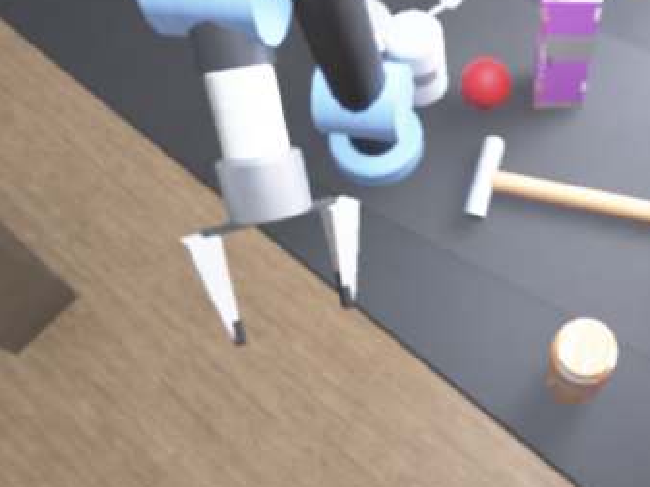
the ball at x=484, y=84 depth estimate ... 91.8 centimetres
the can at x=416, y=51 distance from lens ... 90.0 centimetres
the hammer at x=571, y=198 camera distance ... 86.8 centimetres
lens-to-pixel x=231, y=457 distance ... 178.2 centimetres
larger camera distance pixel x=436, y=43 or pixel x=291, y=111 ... pixel x=291, y=111
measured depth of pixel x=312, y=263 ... 93.6 centimetres
